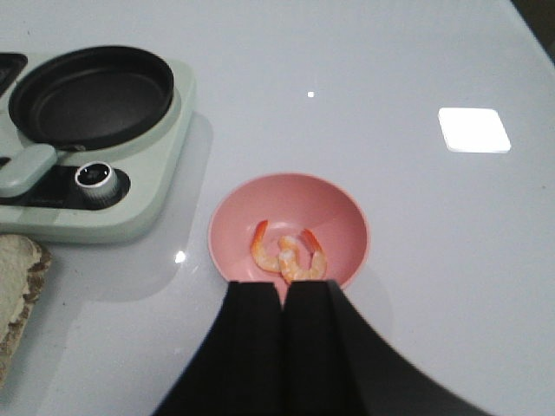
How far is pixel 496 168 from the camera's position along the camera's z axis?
48.0cm

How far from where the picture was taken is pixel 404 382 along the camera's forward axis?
75 mm

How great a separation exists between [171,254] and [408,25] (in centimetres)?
52.2

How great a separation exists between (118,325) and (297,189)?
0.198 m

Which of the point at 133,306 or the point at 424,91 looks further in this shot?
the point at 424,91

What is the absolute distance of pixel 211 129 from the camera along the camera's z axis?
525 millimetres

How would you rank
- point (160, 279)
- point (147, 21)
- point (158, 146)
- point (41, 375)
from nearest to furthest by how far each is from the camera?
point (41, 375) < point (160, 279) < point (158, 146) < point (147, 21)

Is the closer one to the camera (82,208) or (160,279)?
(82,208)

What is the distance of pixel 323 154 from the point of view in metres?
0.497

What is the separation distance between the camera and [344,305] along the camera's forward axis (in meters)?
0.101

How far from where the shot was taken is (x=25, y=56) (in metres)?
0.526

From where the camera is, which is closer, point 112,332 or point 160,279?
point 112,332

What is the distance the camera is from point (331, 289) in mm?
109

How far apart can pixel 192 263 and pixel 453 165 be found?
0.307 m

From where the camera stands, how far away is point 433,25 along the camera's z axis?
0.677m

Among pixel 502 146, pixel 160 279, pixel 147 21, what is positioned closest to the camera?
pixel 160 279

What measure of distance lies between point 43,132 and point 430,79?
1.576 feet

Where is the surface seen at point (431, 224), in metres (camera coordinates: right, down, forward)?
(0.158, 0.026, 0.432)

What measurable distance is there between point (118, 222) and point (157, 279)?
6.8 centimetres

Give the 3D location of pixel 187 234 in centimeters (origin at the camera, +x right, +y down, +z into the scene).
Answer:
(-8.7, 3.7, 42.9)

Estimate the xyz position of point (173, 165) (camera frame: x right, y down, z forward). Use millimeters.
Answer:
(-102, -32, 430)

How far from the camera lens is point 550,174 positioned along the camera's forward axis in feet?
1.554

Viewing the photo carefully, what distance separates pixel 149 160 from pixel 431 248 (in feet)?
0.931
